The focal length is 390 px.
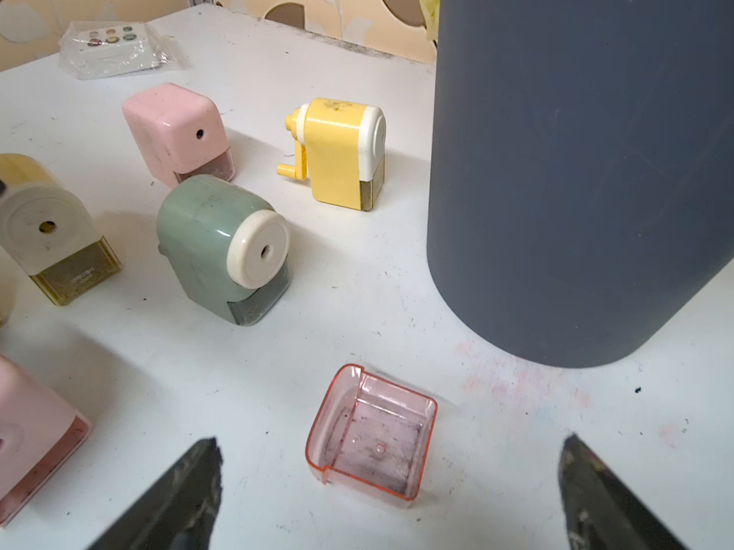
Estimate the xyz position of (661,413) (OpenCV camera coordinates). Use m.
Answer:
(0.192, 0.083, 0.248)

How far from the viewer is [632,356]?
0.273 m

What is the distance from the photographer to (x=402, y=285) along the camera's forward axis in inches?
12.36

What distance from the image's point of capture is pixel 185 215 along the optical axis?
0.243 metres

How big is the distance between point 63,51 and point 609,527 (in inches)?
27.74

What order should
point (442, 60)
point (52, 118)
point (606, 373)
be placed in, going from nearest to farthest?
1. point (442, 60)
2. point (606, 373)
3. point (52, 118)

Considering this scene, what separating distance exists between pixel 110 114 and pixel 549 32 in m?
0.528

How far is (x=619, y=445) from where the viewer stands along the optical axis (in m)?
0.237

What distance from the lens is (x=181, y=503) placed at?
83 millimetres

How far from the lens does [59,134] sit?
0.453 meters

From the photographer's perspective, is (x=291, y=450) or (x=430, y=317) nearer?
(x=291, y=450)

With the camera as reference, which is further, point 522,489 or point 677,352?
point 677,352

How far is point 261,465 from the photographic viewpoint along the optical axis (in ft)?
0.773

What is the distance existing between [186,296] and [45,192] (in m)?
0.106

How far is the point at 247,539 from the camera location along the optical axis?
0.705 feet

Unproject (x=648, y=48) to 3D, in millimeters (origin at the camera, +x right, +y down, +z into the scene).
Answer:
(92, -69, 117)

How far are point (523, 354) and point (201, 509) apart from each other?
0.231 metres
